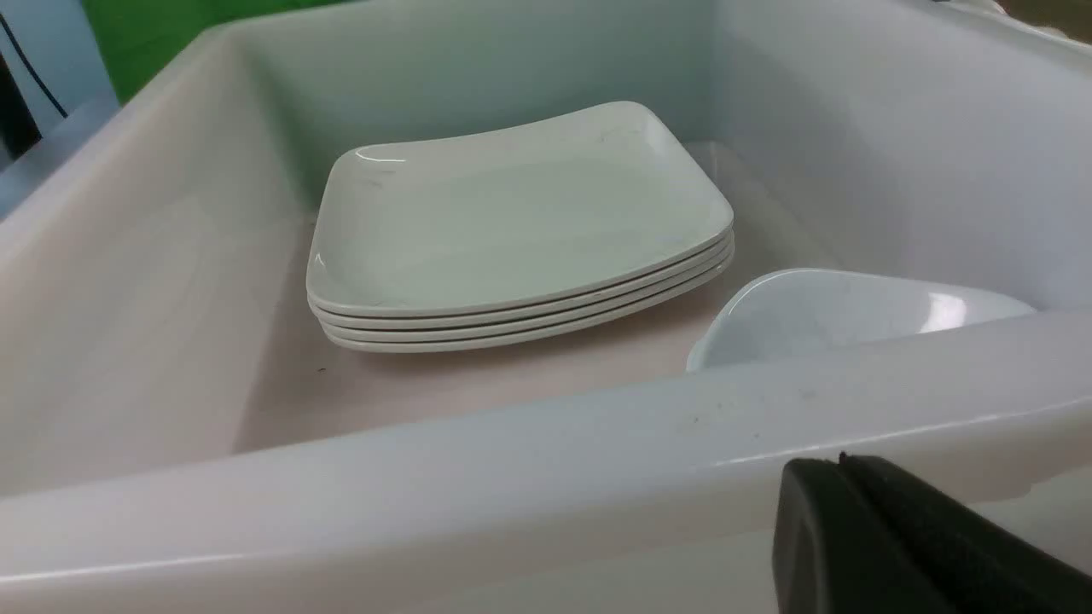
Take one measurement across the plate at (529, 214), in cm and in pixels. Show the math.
Physical span ≈ 23.2 cm
Edge pixels: (311, 250), (708, 179)
Apparent span = √((708 - 311)² + (250 - 179)²) = 403 px
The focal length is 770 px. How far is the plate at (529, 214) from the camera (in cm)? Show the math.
Distance from the camera = focal length · physical span / apparent span = 770 · 23.2 / 403 = 44.3 cm
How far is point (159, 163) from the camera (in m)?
0.369
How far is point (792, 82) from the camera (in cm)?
46.7
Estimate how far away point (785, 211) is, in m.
0.495
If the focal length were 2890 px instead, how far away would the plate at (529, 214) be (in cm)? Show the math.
Distance from the camera = focal length · physical span / apparent span = 2890 · 23.2 / 403 = 166.4 cm
